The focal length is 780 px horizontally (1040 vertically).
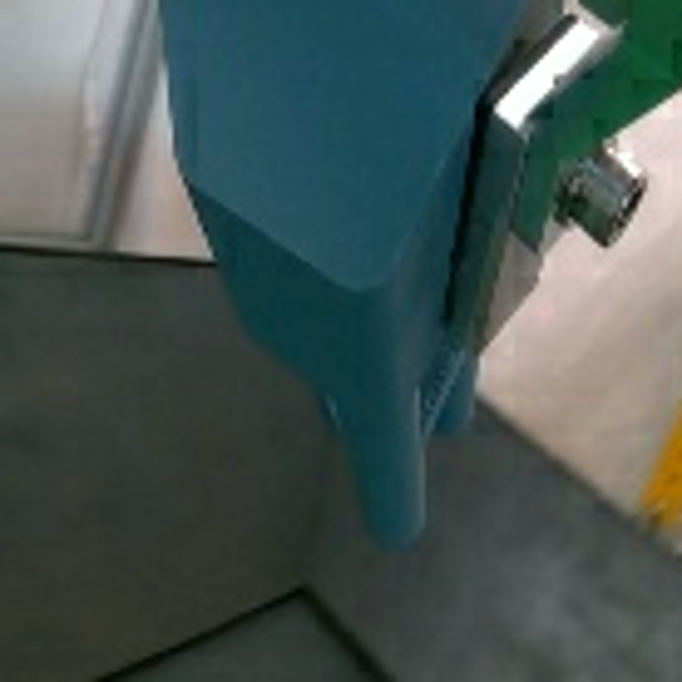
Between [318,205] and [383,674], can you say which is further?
[383,674]

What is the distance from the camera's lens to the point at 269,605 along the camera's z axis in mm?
620

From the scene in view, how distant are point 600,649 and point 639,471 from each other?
6.70 inches

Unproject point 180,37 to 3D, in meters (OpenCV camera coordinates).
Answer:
(-0.025, -0.035, 0.117)

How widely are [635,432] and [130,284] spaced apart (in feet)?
1.53

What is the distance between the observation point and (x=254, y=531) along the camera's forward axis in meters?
0.61

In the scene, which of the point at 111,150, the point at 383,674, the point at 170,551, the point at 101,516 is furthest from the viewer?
the point at 111,150

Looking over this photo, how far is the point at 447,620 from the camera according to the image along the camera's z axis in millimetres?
619

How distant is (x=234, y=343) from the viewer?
625 mm

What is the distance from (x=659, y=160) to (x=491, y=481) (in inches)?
10.68

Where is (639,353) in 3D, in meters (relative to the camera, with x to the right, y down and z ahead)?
(0.272, 0.008, 0.719)

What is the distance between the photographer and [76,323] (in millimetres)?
505

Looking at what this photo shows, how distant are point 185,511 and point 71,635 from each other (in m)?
0.11

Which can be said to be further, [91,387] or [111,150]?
[111,150]

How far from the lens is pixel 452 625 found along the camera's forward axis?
61.6cm

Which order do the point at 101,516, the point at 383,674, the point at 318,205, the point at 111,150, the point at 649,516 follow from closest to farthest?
1. the point at 318,205
2. the point at 101,516
3. the point at 383,674
4. the point at 649,516
5. the point at 111,150

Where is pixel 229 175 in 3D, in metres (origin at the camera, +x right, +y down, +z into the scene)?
(-0.016, -0.018, 0.110)

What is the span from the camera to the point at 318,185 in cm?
10.8

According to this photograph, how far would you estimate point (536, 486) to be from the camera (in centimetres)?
66.0

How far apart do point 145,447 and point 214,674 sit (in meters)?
0.13

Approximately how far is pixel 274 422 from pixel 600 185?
55.2 cm

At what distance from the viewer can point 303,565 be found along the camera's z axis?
655mm

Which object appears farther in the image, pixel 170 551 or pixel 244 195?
pixel 170 551
